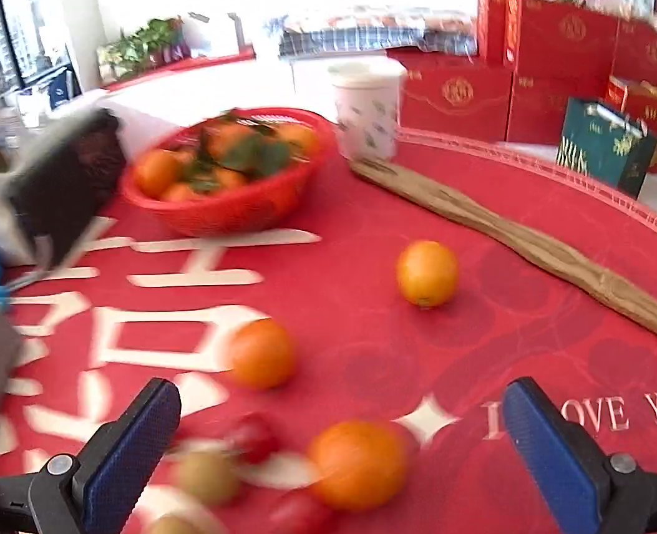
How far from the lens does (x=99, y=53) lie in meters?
1.54

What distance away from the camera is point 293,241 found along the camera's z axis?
0.27 metres

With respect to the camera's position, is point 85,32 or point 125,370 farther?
point 85,32

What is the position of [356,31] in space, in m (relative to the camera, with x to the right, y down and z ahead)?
(0.099, -0.883, 1.241)

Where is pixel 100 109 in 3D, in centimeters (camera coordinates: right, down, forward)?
(-24.4, -16.8, 33.1)

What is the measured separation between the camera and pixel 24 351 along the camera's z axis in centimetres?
21.4

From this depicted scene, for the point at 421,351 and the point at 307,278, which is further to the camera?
the point at 307,278

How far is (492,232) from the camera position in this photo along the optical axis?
249mm

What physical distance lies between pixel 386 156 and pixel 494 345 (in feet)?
0.70

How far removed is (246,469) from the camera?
155 millimetres

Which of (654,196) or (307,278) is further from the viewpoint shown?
(654,196)

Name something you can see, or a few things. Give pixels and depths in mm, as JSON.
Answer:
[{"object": "orange", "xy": [357, 464], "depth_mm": 124}, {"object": "table", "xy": [475, 346], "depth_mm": 191}]

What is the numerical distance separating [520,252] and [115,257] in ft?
1.01

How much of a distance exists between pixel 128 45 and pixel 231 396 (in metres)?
1.99

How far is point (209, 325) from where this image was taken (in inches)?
8.65

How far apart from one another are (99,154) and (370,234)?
27.9 cm

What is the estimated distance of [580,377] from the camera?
6.53 inches

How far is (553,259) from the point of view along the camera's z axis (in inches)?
8.65
